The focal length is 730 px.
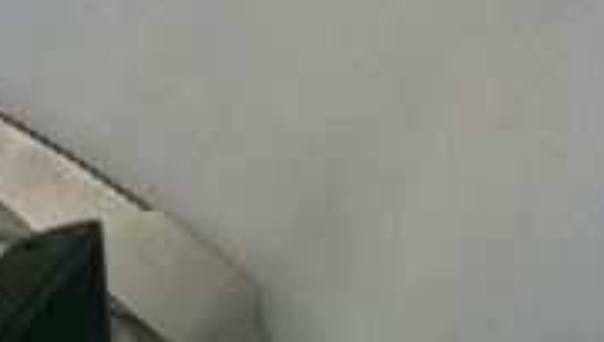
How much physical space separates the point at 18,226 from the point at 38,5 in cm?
5.6

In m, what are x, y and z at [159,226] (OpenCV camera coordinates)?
(-0.030, 0.012, 0.152)

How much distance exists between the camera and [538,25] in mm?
196

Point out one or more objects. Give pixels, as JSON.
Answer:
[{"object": "steel knife", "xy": [105, 209]}]

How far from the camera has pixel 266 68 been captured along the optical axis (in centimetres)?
18.4

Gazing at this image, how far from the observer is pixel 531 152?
185 mm

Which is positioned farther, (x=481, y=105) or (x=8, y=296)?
(x=481, y=105)

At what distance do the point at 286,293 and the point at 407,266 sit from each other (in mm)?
30

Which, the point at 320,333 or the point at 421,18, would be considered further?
the point at 421,18

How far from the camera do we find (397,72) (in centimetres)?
18.7

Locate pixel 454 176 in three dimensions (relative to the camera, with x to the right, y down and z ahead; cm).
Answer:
(3.8, 0.1, 18.1)

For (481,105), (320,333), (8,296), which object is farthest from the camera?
(481,105)

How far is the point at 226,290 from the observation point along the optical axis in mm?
151

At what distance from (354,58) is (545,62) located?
0.051 meters

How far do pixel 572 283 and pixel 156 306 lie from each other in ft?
0.328

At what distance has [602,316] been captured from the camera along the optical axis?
0.174 metres

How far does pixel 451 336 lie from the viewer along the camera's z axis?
0.554 feet

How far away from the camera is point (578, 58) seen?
0.195m
